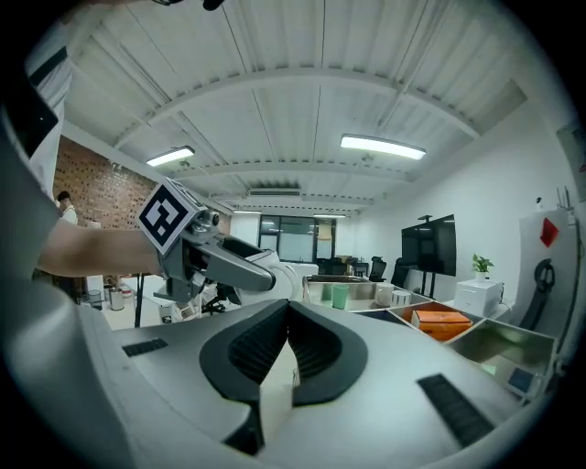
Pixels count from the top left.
the spot at pixel (245,284) camera depth (feet) = 0.5
measured distance the spot at pixel (370,190) to the green cup located at (341,296) (feet) = 12.1
far object the green cup located at (341,296) vs the spot at pixel (205,157) = spot at pixel (205,157)
d(the spot at pixel (286,162), the spot at pixel (236,279)) (feet) = 9.2
depth of the spot at pixel (370,190) (feet) = 10.8
distance from camera to the spot at pixel (286,162) (feet) = 8.4
point-to-point distance the spot at pixel (205,157)–the spot at pixel (245,284) (feet) = 10.8
the spot at pixel (404,179) observed depth (feet) = 7.4
